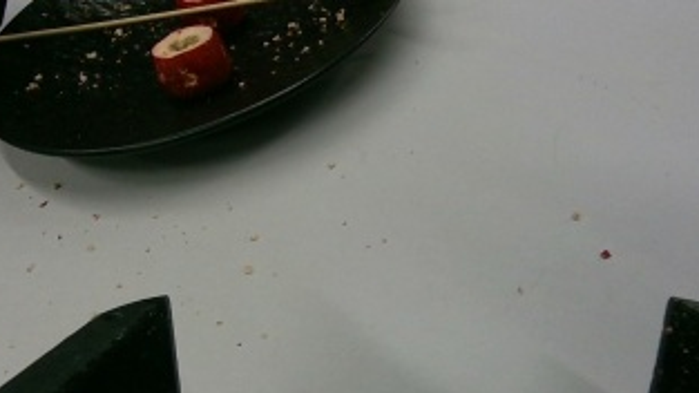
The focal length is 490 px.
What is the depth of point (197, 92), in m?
0.195
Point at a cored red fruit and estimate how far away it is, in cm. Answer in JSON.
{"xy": [188, 54], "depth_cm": 18.5}
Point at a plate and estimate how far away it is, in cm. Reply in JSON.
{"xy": [70, 99], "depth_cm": 21.3}
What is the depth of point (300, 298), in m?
0.147
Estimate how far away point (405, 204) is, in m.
0.161
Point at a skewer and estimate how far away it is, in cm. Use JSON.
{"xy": [12, 39], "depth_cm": 24.1}
